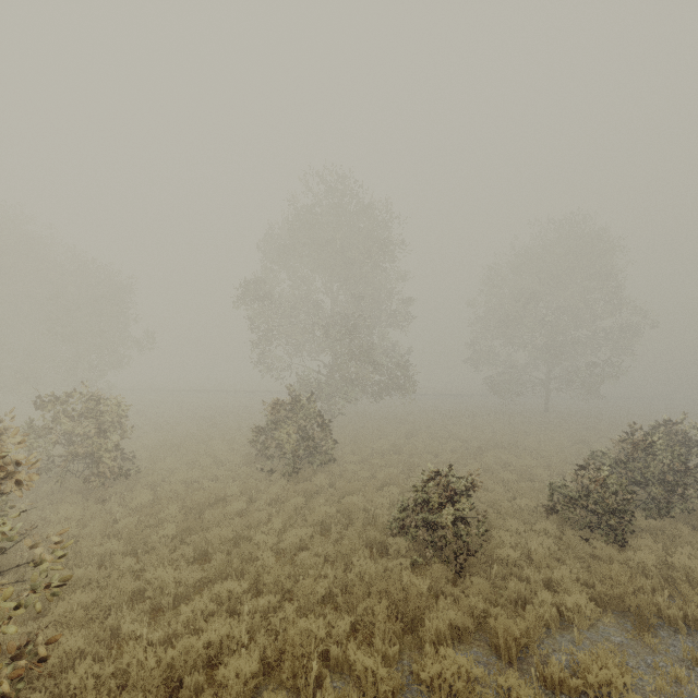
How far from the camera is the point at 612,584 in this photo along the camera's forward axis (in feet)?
23.5

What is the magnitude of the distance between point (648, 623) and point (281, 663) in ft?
21.1

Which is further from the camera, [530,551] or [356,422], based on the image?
[356,422]

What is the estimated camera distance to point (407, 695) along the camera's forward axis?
4914mm

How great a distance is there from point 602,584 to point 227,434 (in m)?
17.9

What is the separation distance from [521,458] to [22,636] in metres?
18.8

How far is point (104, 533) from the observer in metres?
8.79

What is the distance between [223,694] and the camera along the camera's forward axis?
4652mm

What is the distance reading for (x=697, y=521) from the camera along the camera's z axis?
1061 centimetres

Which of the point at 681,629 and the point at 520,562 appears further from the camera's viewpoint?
the point at 520,562

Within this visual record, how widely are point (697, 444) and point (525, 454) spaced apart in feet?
20.4

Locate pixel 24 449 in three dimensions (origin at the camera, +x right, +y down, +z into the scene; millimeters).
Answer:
(-9820, 3053, 10562)

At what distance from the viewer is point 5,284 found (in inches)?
1060

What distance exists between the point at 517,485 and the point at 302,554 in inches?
333

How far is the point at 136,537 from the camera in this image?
834cm

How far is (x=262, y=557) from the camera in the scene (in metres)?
7.64

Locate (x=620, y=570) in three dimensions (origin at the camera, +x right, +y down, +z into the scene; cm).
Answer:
(552, 452, 711)

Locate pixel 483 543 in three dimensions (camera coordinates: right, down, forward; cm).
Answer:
(329, 476, 853)

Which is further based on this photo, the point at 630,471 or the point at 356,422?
the point at 356,422

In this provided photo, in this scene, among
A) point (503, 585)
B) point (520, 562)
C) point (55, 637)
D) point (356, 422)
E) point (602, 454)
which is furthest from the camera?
point (356, 422)

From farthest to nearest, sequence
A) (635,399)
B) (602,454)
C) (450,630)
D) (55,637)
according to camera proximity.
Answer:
(635,399) > (602,454) > (450,630) > (55,637)

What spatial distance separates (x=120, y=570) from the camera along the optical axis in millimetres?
7438
